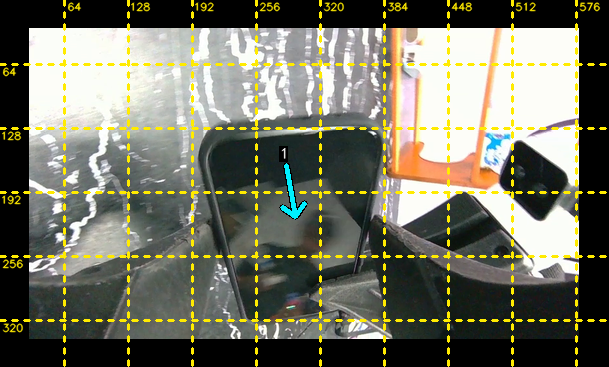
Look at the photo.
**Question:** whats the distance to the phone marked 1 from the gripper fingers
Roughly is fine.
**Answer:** 2 cm

